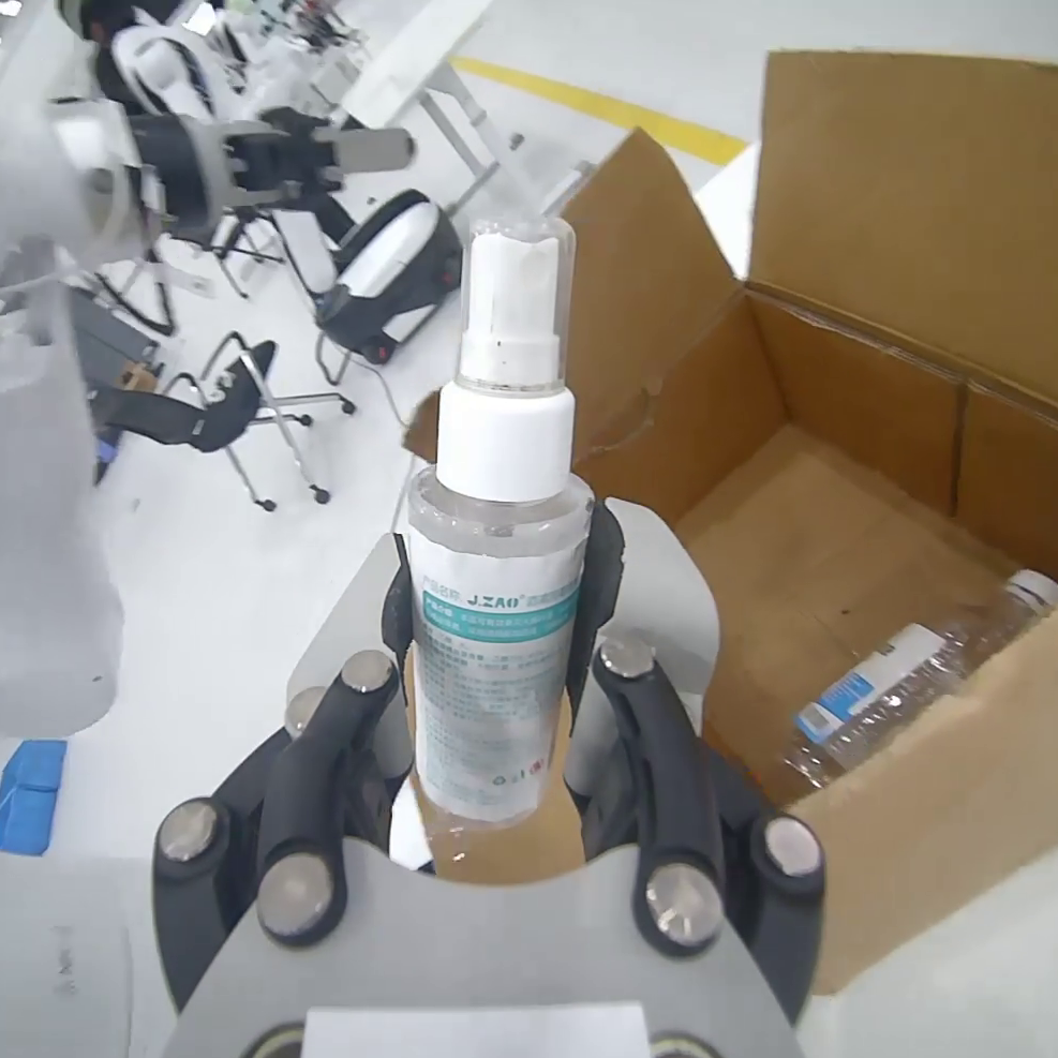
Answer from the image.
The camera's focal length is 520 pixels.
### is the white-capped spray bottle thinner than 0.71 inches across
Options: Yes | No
No

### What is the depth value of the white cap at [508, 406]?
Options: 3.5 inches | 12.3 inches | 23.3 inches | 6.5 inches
3.5 inches

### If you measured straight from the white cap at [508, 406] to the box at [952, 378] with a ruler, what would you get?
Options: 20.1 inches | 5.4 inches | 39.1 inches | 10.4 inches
10.4 inches

